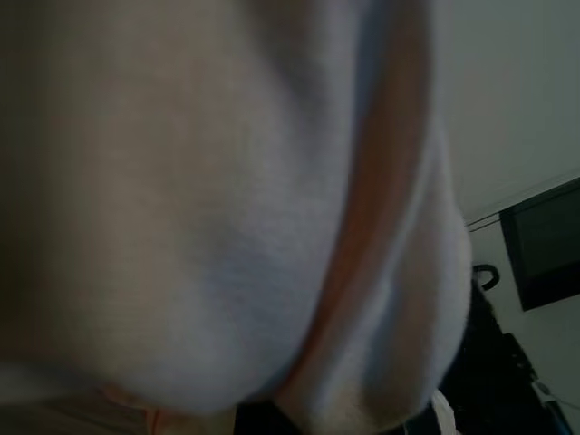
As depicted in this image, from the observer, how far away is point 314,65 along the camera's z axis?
0.189ft

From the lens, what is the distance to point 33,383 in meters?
0.061

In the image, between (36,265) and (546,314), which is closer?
(36,265)

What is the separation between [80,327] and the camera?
0.054 m

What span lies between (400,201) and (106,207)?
4.7cm

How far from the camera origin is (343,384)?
6.4cm

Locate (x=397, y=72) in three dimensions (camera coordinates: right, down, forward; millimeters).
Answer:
(18, -25, 65)

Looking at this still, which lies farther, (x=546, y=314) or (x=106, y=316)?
(x=546, y=314)

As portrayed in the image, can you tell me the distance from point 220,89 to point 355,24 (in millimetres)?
25

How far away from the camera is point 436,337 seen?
0.215 ft

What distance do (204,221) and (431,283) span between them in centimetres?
4.0

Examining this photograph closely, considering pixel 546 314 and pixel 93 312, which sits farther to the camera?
pixel 546 314

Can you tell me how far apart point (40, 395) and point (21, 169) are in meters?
0.039

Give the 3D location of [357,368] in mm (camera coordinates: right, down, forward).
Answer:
(11, 27, 65)

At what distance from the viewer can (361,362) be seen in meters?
0.065

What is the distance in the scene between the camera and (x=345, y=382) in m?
0.065

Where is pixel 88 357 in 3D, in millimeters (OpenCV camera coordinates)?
(-30, 21, 54)

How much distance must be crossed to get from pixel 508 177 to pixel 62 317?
42.73 inches

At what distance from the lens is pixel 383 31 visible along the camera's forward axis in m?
0.063

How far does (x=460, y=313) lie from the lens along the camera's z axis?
6.7cm
